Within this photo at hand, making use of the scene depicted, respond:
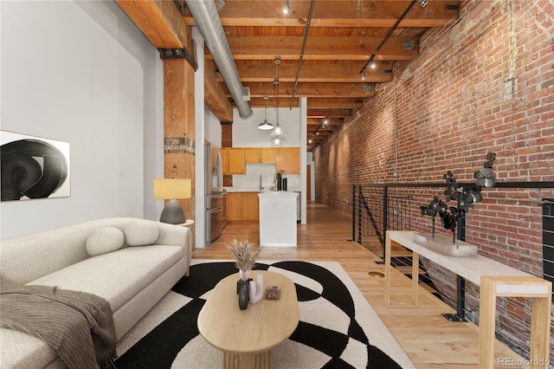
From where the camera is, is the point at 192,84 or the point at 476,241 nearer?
the point at 476,241

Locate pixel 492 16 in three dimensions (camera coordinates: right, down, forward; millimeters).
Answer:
(2637, -2053, 2908)

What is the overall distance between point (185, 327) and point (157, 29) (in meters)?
3.57

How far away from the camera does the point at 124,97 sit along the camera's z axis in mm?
3158

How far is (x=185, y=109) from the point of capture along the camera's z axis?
3803mm

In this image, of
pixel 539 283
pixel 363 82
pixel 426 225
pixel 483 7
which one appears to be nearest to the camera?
pixel 539 283

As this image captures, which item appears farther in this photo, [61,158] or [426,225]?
[426,225]

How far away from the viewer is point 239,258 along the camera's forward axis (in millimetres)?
1559

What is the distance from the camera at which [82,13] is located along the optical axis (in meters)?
2.49

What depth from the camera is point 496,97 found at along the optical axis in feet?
9.32

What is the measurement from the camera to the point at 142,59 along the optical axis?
356 centimetres

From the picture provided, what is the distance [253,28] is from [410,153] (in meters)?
3.79

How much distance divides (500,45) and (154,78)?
4.70m

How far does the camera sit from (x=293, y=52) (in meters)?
4.51

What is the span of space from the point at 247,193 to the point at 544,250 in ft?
21.4

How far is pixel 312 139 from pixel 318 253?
9.53 metres

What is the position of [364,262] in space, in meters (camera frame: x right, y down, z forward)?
(1.31, 1.17, 3.54)

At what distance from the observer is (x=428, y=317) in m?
2.18

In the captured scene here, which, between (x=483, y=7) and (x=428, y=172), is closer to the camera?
(x=483, y=7)

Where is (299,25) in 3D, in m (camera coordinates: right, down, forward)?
(0.35, -2.51, 3.74)

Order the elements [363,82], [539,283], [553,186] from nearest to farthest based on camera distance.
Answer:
[539,283] → [553,186] → [363,82]

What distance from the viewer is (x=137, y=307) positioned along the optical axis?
1872mm

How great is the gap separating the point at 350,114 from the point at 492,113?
19.4 ft
